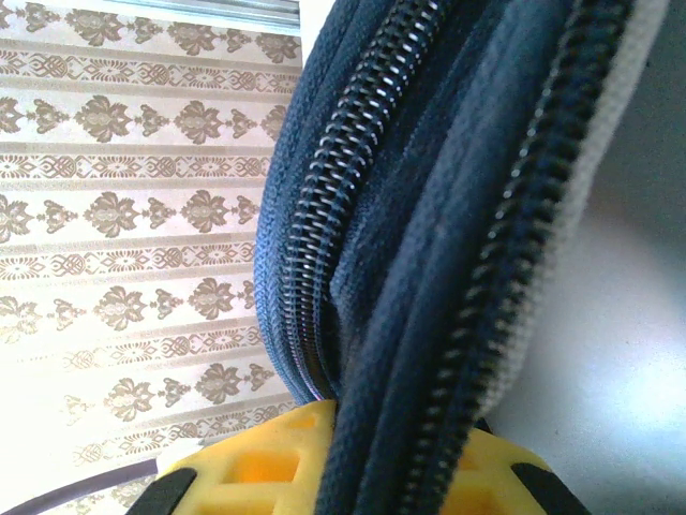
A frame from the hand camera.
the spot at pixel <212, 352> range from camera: 679 mm
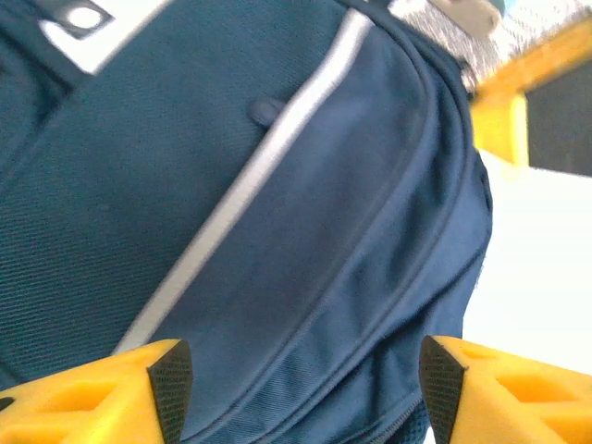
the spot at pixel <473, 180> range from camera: 183 mm
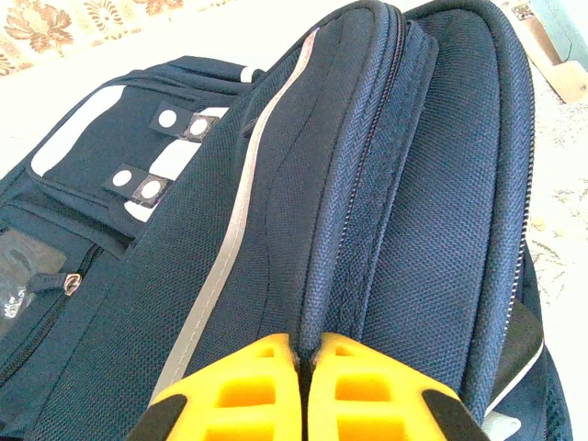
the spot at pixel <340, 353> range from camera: 80 mm
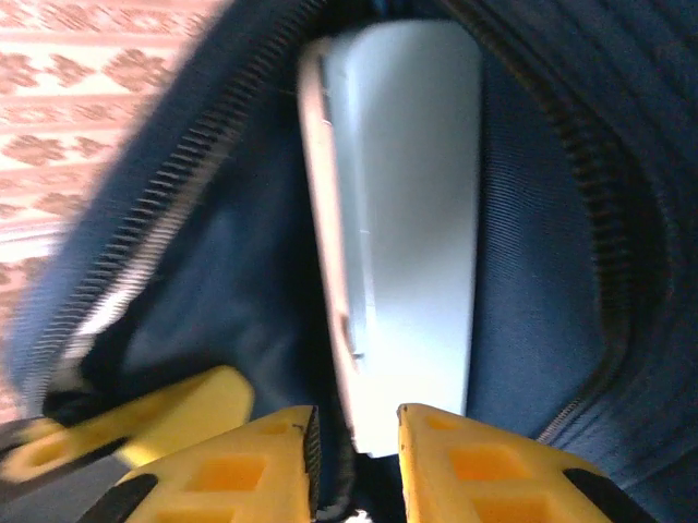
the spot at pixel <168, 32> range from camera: 470 mm
